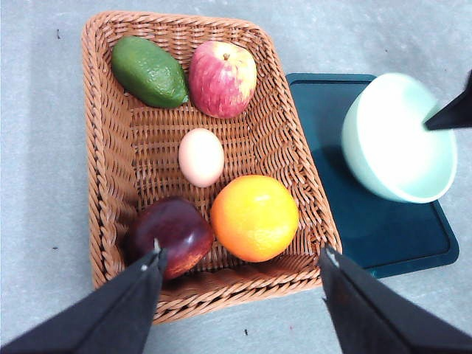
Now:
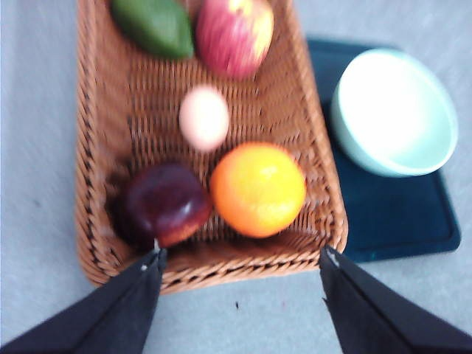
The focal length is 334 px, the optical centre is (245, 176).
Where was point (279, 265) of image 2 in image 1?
[279, 285]
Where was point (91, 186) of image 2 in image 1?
[102, 226]
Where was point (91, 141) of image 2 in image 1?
[101, 186]
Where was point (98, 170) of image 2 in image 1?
[108, 211]
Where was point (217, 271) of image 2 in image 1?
[221, 295]
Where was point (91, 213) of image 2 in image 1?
[104, 250]
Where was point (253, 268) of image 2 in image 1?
[255, 290]
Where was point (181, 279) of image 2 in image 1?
[188, 305]
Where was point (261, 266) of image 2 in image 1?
[262, 288]
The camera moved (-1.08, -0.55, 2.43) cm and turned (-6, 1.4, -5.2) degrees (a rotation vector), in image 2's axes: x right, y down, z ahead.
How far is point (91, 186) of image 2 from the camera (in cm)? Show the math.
Match in image 1: (102, 226)
Lens distortion: small
Corrected for the turn = (102, 226) rotated by (6, -1.4, 5.2) degrees = (91, 178)
Disparity in y = 178 − 186 = -8 px, too small to triangulate
Depth by eye ≈ 22.3 cm
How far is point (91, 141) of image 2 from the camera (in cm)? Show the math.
Match in image 1: (101, 186)
Lens distortion: small
Corrected for the turn = (101, 186) rotated by (6, -1.4, 5.2) degrees = (92, 137)
Disparity in y = 137 − 141 = -4 px, too small to triangulate
Depth by eye ≈ 23.1 cm
